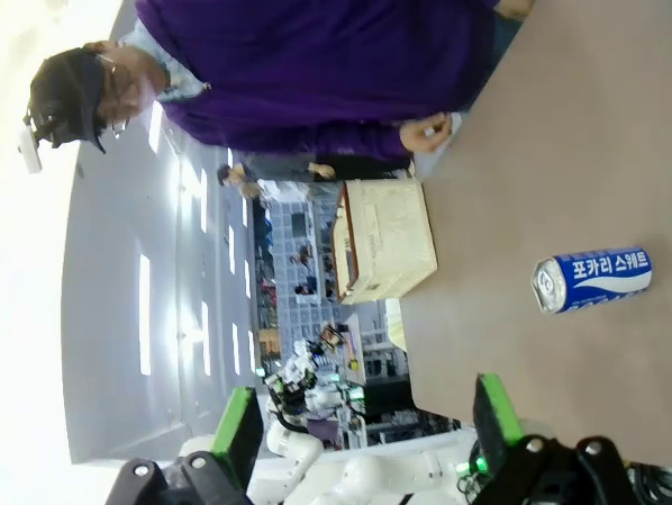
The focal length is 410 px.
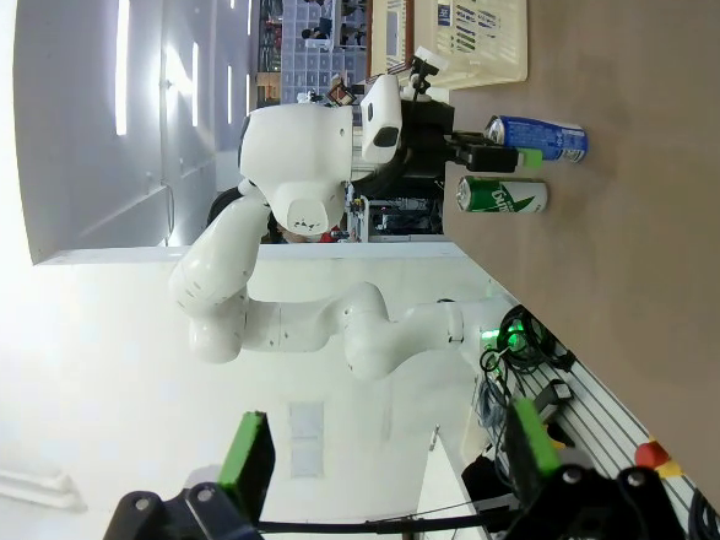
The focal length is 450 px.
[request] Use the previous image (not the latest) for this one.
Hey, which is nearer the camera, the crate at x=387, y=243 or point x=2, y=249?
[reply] The crate at x=387, y=243 is closer.
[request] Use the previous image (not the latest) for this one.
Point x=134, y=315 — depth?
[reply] About 2.94 meters from the camera.
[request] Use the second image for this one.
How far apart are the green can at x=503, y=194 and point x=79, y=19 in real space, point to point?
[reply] Straight line: 2.59 meters.
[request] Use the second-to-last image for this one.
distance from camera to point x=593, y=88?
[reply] Roughly 0.37 meters from the viewpoint.
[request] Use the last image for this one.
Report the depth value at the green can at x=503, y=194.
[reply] It's about 0.58 meters away.
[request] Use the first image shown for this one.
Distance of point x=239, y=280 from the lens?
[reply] About 5.62 meters from the camera.
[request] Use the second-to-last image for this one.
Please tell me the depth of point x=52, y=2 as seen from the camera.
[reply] Roughly 2.40 meters.
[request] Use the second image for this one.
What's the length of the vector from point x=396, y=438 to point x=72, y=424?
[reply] Best guess: 1.76 meters.
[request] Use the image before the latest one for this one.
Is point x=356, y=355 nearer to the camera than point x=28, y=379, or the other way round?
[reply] The nearer one is point x=28, y=379.
